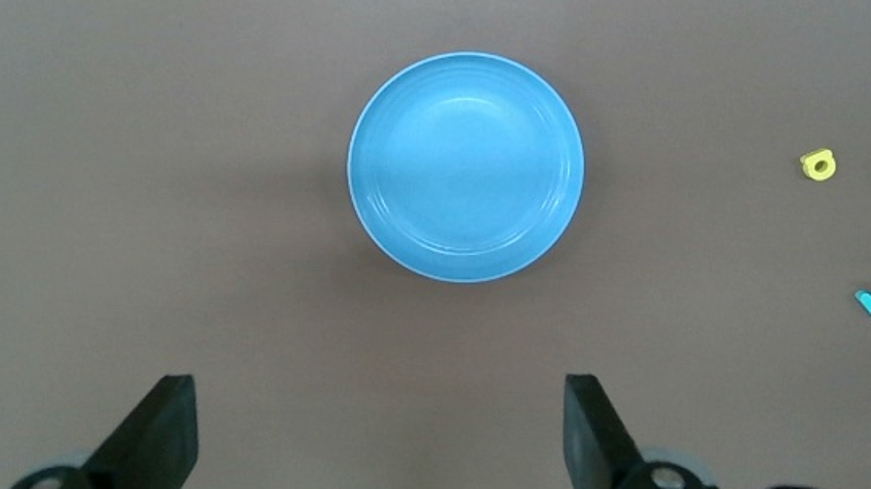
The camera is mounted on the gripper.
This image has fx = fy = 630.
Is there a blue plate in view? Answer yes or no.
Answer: yes
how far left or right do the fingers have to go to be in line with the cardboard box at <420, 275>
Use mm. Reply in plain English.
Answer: This image doesn't seem to have a cardboard box in it.
